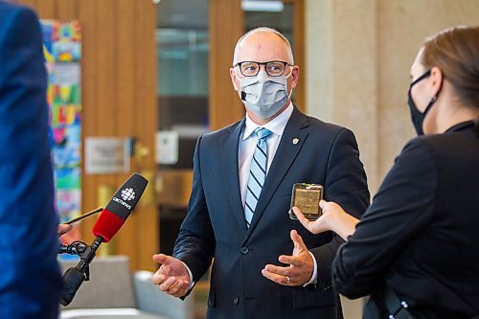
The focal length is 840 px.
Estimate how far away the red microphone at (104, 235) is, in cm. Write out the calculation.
Edge pixels: (141, 174), (60, 302)
Real span across the line of sight ≈ 42.5 cm
Span in pixels = √((141 - 60)² + (302 - 174)²) = 151 px
Distance from the camera = focal length · real span / span in pixels = 840 · 42.5 / 151 = 236.4 cm
